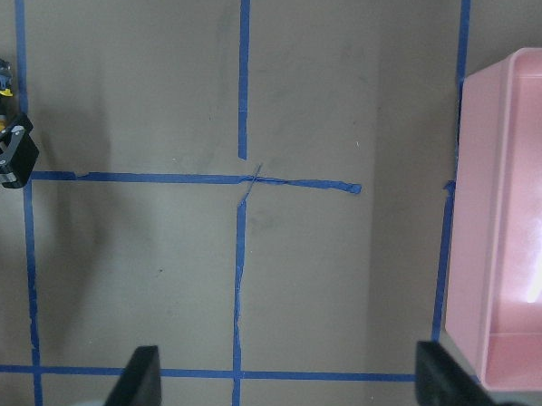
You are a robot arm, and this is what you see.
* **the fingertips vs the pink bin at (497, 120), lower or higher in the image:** lower
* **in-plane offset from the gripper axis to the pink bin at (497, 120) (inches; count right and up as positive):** (+8.1, +4.2)
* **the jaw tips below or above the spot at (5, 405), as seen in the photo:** above
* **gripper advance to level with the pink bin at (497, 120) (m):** 0.235
